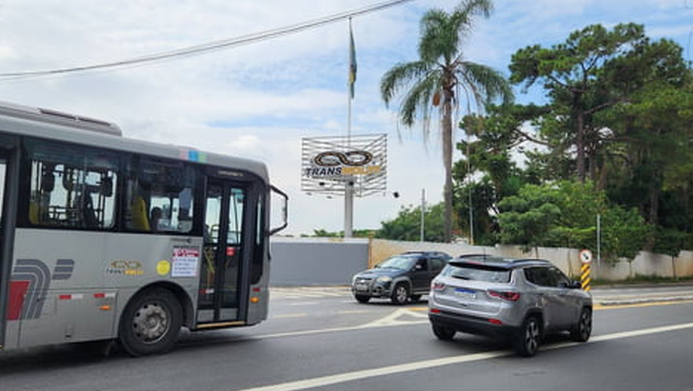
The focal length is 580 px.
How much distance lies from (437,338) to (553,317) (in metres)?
2.15

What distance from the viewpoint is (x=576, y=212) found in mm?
39041

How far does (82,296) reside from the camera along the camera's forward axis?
762 centimetres

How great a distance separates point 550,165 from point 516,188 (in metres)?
12.1

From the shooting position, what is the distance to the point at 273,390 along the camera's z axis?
6.82 metres

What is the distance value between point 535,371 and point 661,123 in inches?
1312

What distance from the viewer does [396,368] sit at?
846 cm

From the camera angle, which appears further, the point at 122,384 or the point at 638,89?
the point at 638,89

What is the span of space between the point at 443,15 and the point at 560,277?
22223mm

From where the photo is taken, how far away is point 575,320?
38.4 feet

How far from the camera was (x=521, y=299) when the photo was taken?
9992 mm

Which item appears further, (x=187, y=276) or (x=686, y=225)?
(x=686, y=225)

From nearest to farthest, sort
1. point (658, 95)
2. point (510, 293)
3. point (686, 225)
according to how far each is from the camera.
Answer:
point (510, 293)
point (658, 95)
point (686, 225)

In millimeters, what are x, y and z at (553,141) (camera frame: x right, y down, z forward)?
(14967, -3900, 43357)

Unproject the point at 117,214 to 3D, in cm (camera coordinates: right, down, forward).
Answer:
(-325, 26, 811)

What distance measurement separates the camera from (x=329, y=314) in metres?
14.7

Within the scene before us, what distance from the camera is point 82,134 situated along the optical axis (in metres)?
7.84

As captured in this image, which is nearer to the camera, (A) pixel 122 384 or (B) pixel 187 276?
(A) pixel 122 384

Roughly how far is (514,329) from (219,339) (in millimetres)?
5095

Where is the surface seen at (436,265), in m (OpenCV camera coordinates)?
(3.06, 2.43, 20.16)

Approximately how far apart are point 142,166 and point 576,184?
1423 inches

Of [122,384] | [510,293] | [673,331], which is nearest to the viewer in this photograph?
[122,384]

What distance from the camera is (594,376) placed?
8606 mm
